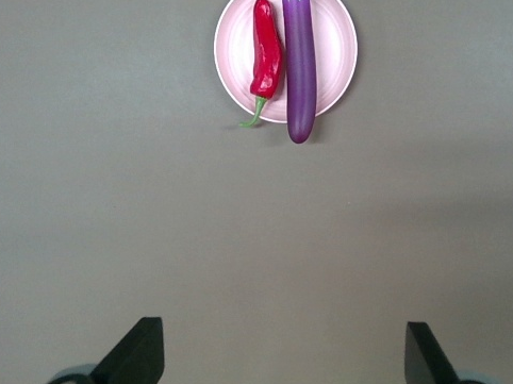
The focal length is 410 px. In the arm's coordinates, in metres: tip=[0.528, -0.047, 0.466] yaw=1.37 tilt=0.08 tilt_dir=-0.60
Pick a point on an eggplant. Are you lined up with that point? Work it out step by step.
Eggplant: pixel (299, 52)
Spot straight below the gripper: (313, 181)
Offset right in the image ≈ -0.013 m
Offset up in the image ≈ 0.179 m
Image right, in the arm's axes = (cos(yaw), sin(yaw)) = (cos(1.37), sin(1.37)) = (0.199, 0.980)
Image up, in the arm's axes = (-sin(yaw), cos(yaw)) = (-0.980, 0.199)
Move = offset right × image right + offset up × image up = -0.013 × (0.199, 0.980) + 0.179 × (-0.980, 0.199) = (-0.178, 0.023) m
New position = tip + move = (0.528, -0.047) + (-0.178, 0.023) = (0.350, -0.024) m
Length of the move = √((-0.178)² + 0.023²) = 0.179 m
Lined up (within 0.02 m)? 0.179 ≥ 0.02, so no
